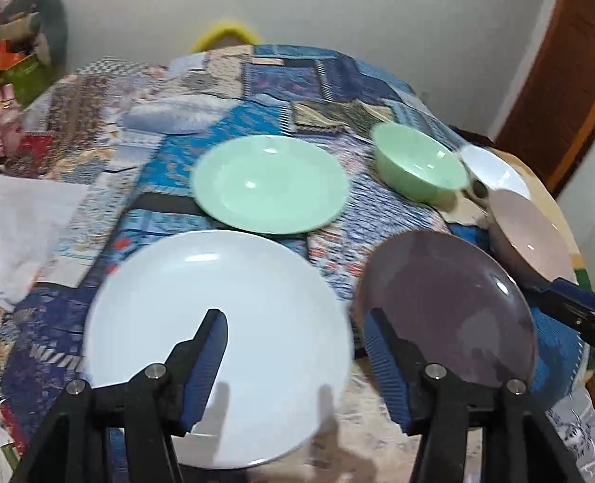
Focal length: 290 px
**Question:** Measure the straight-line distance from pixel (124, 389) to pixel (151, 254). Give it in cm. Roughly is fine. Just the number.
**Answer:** 18

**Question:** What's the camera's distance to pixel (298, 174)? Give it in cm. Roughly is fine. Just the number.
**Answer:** 35

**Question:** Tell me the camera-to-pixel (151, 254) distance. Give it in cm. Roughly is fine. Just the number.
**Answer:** 22

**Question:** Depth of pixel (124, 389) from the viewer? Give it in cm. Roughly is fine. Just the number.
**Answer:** 6

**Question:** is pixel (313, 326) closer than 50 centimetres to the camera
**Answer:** yes

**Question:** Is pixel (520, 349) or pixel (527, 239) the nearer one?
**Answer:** pixel (520, 349)

